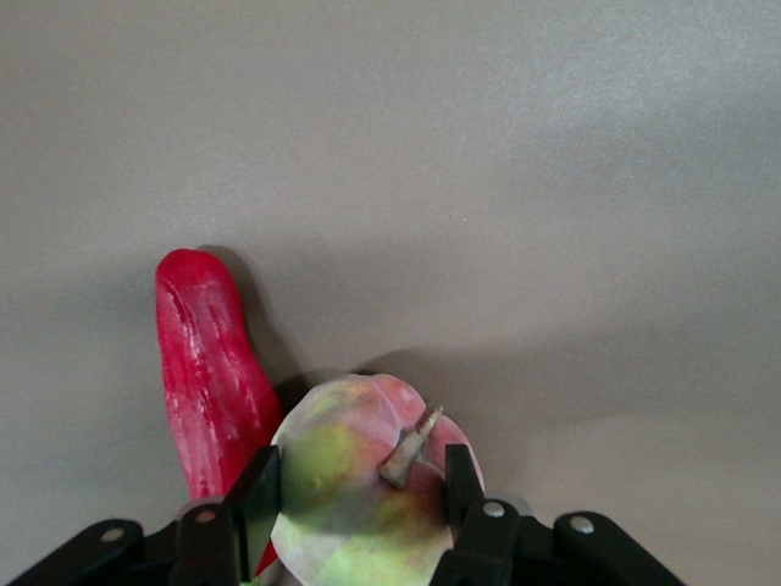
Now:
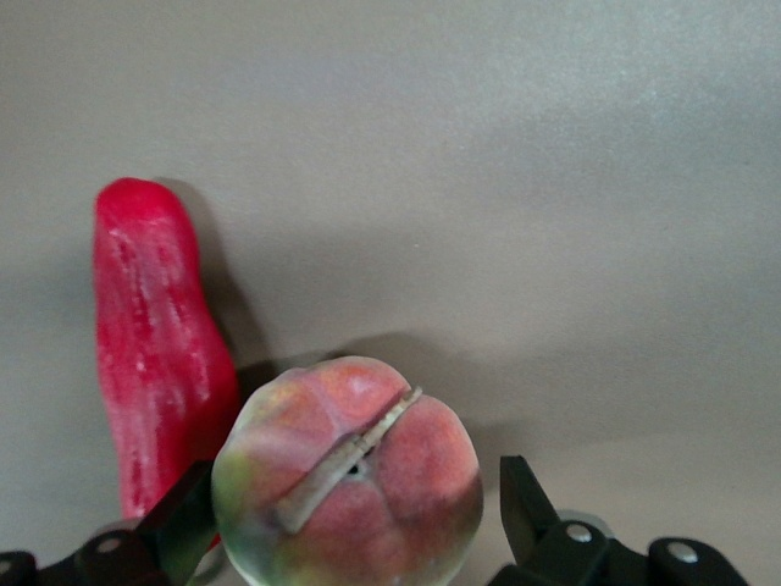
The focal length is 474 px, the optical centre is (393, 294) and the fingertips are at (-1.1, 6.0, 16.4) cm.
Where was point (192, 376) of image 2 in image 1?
[245, 413]
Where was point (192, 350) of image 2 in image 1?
[243, 391]
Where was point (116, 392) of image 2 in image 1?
[183, 431]
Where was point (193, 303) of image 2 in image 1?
[241, 350]
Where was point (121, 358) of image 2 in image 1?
[186, 402]
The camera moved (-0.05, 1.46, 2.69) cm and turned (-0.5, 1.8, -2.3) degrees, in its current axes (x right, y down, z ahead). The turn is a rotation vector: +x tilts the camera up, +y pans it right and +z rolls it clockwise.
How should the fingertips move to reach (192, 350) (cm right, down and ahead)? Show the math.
In image 1: (243, 391)
Lens distortion: small
Without the rotation = (243, 391) rotated by (0.5, -1.8, 2.3) degrees = (223, 381)
Shift in x = 223 - 192 = 31 px
Pixels from centre = 223 - 393 = -170 px
Depth = (focal length * move right - pixels from centre * move ahead) / shift = (474 * (-0.05) - (-170) * 2.69) / 31 = (-23.7 - (-457.3)) / 31 = 433.6 / 31 = 14.0 cm
Right of the camera = (x - centre x) * depth / focal length = (192 - 393) * 14.0 / 474 = -5.9 cm
Down from the camera = (y - centre y) * depth / focal length = (350 - 294) * 14.0 / 474 = 1.7 cm
From the fingertips = (right, down, depth) - fingertips = (-5.9, 1.7, 14.0) - (-1.1, 6.0, 16.4) = (-4.8, -4.3, -2.4) cm
Between the fingers? no
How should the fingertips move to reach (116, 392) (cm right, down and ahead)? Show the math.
In image 1: (183, 431)
Lens distortion: small
Without the rotation = (183, 431) rotated by (0.5, -1.8, 2.3) degrees = (160, 420)
Shift in x = 160 - 116 = 44 px
Pixels from centre = 160 - 393 = -233 px
Depth = (focal length * move right - pixels from centre * move ahead) / shift = (474 * (-0.05) - (-233) * 2.69) / 44 = (-23.7 - (-626.77)) / 44 = 603.07 / 44 = 13.7 cm
Right of the camera = (x - centre x) * depth / focal length = (116 - 393) * 13.7 / 474 = -8.0 cm
Down from the camera = (y - centre y) * depth / focal length = (392 - 294) * 13.7 / 474 = 2.8 cm
From the fingertips = (right, down, depth) - fingertips = (-8.0, 2.8, 13.7) - (-1.1, 6.0, 16.4) = (-6.9, -3.2, -2.7) cm
Between the fingers? no
